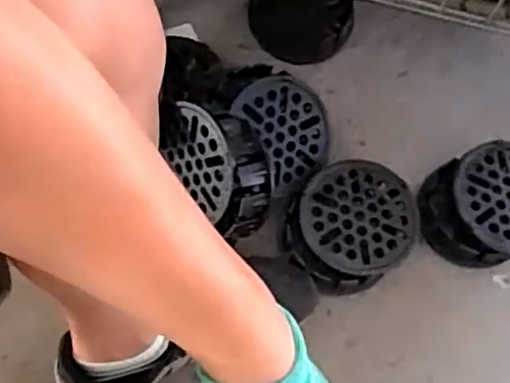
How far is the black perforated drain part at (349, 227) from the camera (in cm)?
76.7
